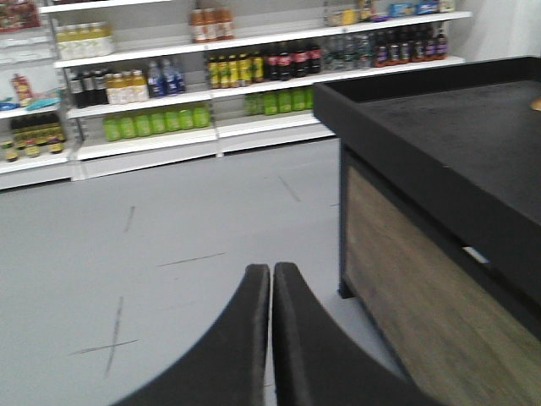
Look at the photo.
- distance camera to point (499, 134) (centimeters): 90
- point (216, 43) z distance from camera (centimeters): 267
- point (118, 26) z distance from camera (centimeters): 274
- point (265, 24) observed depth (centimeters): 293
- camera range to point (182, 15) (centimeters): 280
- range to point (88, 61) (centimeters): 250
- camera range to point (180, 286) (centimeters): 162
